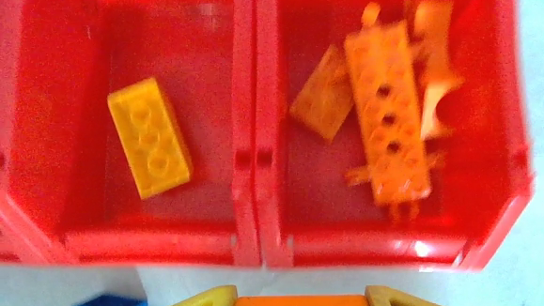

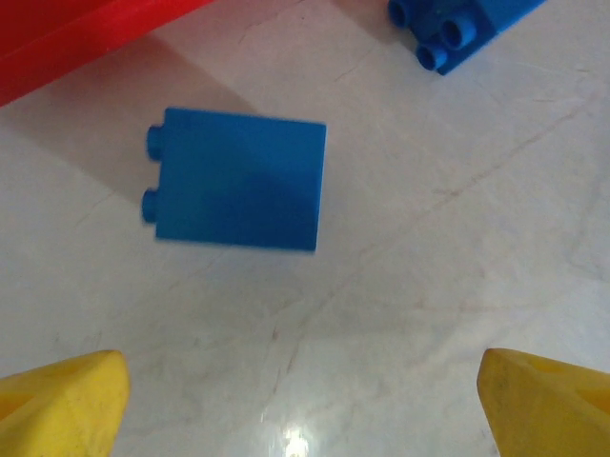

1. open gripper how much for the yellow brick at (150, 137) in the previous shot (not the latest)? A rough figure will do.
3 cm
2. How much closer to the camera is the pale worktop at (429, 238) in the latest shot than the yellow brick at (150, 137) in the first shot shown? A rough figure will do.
10 cm
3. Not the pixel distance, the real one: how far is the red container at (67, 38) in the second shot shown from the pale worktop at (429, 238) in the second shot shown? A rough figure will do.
11 cm
